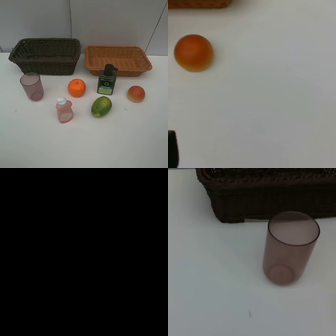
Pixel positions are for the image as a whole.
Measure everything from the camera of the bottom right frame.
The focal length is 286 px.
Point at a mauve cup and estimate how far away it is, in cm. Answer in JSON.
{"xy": [290, 247], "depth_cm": 37.5}
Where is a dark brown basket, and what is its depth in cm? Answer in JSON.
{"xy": [278, 201], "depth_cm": 49.3}
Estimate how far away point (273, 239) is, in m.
0.383
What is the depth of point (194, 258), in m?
0.492
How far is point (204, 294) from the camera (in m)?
0.443
